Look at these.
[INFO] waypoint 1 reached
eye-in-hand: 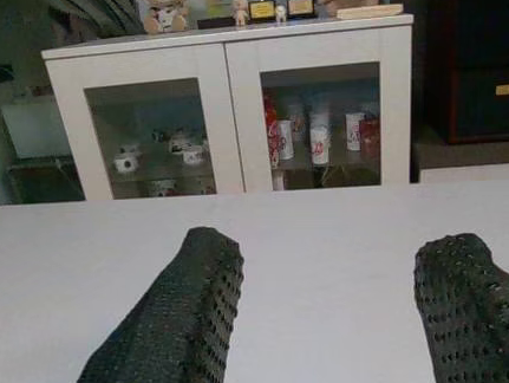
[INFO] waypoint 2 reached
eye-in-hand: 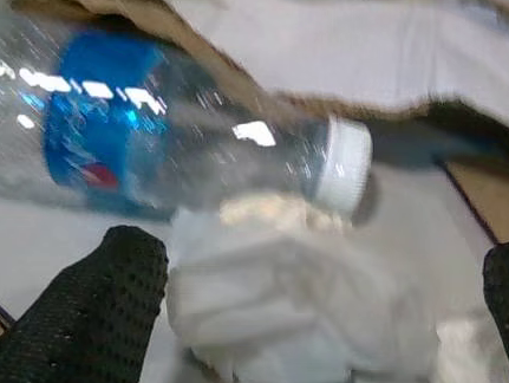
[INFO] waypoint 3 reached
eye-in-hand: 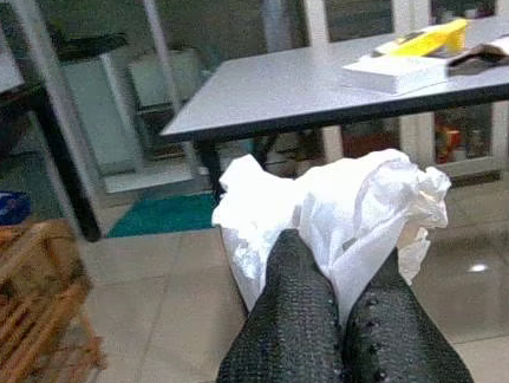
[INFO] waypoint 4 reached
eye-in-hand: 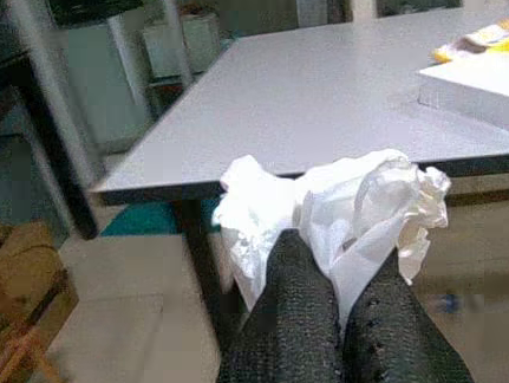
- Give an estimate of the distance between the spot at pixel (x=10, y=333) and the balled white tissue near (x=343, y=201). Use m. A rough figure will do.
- approximately 1.20m
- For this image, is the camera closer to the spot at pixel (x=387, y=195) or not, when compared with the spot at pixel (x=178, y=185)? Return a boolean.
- true
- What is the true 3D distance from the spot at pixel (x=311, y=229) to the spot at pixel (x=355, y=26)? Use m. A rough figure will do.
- approximately 0.91m
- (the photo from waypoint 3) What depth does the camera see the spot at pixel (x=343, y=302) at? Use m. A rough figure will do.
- approximately 0.07m
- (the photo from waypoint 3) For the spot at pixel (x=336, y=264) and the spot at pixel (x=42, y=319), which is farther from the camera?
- the spot at pixel (x=42, y=319)
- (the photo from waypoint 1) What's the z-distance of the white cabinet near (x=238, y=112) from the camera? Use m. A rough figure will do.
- approximately 1.00m
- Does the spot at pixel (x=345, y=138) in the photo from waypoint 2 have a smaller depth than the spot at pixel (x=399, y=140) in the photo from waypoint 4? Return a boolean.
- true
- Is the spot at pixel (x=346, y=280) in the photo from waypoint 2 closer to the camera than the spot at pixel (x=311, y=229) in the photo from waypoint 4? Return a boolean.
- false
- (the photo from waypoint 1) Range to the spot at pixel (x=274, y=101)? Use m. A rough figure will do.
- approximately 1.02m
